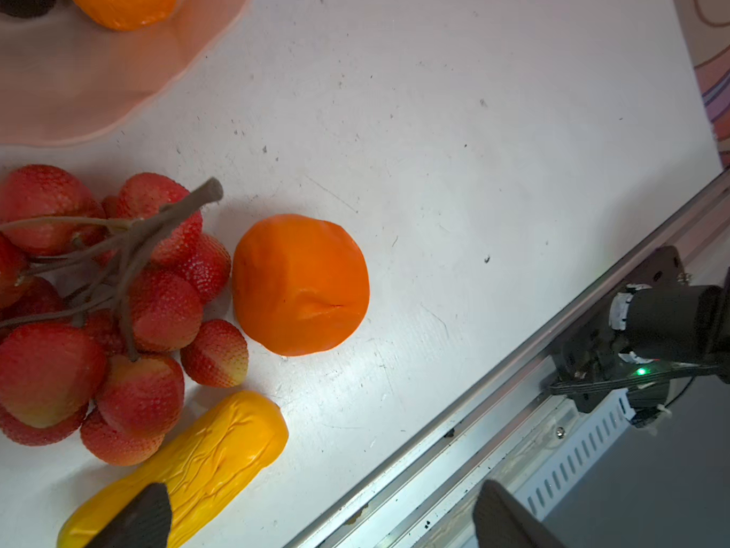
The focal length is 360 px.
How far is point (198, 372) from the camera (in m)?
0.19
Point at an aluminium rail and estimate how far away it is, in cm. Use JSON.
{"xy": [466, 426], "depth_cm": 29.2}
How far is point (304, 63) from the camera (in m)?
0.25
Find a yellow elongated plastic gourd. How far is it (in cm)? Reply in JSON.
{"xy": [200, 459], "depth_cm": 18.3}
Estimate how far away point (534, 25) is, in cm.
32.5
